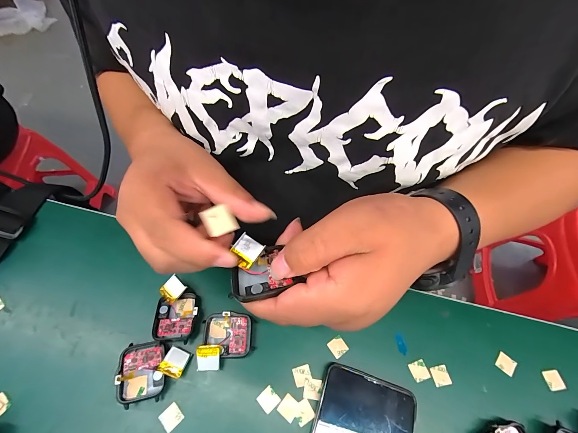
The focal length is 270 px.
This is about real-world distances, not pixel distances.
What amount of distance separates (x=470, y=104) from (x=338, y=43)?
9.3 centimetres

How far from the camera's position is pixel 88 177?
3.329 ft

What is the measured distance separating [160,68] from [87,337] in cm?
24.8

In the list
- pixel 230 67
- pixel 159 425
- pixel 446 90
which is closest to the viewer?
pixel 446 90

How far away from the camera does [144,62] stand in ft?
0.737

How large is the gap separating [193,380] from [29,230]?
246 millimetres

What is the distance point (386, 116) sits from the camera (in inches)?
7.36

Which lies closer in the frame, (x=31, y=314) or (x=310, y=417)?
(x=310, y=417)

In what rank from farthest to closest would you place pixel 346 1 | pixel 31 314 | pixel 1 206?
pixel 1 206
pixel 31 314
pixel 346 1

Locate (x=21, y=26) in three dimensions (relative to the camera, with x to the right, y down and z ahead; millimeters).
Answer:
(-1762, -1253, 1795)

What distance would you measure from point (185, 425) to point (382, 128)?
0.279 meters

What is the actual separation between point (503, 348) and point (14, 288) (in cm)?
48.4

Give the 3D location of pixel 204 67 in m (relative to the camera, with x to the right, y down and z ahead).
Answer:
(-0.062, -0.110, 0.200)

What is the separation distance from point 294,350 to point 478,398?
0.550ft

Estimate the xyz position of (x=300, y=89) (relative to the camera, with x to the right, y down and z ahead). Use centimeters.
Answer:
(0.8, -8.7, 18.7)

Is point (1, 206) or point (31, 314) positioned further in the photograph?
point (1, 206)

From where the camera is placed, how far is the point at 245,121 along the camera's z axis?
0.226 metres

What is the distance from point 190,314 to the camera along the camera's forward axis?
10.12 inches

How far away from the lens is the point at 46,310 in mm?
261

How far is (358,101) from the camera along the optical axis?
183mm

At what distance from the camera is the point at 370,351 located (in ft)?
0.842

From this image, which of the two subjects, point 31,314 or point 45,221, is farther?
point 45,221

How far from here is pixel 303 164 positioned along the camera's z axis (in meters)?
0.247
